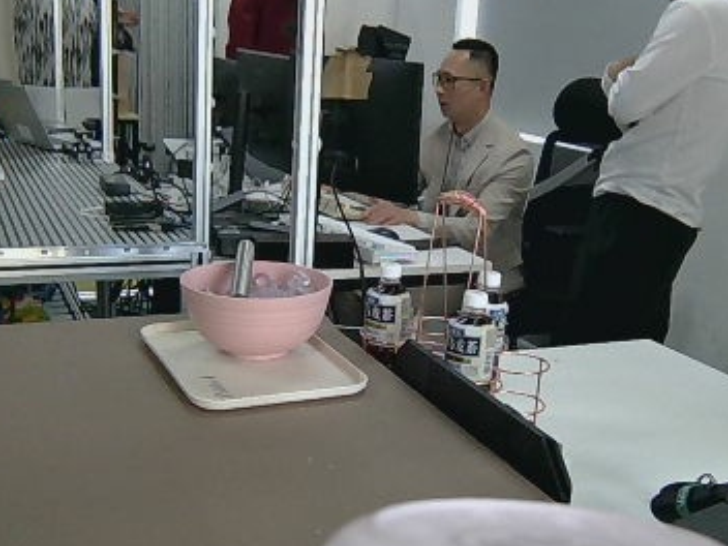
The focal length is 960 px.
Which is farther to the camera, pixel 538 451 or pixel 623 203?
pixel 623 203

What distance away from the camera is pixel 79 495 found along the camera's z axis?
2.853 ft

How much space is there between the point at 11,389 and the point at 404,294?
51.4 cm

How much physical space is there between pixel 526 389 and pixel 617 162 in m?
1.316

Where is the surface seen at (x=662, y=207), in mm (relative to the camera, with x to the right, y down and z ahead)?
(771, -168, 2439)

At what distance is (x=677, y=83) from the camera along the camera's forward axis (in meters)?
2.326

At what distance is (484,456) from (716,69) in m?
1.665

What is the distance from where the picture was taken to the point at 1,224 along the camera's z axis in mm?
2108

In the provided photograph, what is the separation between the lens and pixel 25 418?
1.034 m

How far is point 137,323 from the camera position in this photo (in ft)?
4.531

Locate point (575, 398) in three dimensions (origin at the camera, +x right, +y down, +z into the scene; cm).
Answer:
(32.6, 19.3, 145.4)

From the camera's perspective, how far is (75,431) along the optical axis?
1005mm

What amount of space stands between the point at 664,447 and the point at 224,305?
62.4cm

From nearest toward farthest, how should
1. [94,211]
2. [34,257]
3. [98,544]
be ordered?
[98,544], [34,257], [94,211]

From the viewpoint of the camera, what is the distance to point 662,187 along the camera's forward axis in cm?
243.8

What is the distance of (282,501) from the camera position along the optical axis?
87.7 cm

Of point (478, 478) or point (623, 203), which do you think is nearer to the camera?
point (478, 478)

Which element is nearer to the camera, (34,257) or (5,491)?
(5,491)

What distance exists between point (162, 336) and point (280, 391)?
251 millimetres

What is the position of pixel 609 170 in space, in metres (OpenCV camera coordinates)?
(0.658, -0.275, 2.548)

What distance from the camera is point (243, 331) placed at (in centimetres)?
119.3

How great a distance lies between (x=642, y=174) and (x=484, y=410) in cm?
159.3

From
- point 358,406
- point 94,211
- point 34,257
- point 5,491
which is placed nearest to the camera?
point 5,491
